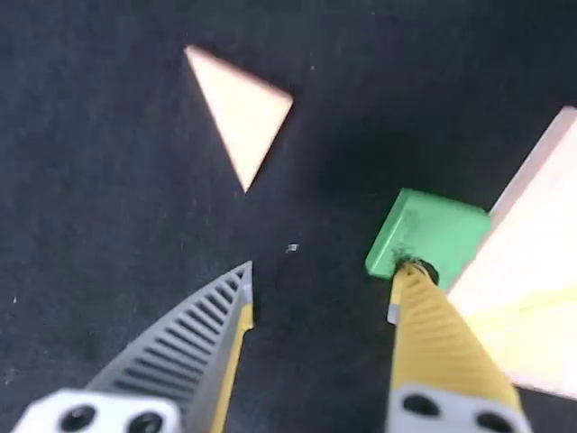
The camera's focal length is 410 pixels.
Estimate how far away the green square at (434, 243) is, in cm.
14.6
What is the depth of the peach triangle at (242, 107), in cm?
12.6
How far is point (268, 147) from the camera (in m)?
0.14
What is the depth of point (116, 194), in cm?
14.9
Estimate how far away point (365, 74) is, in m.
0.13
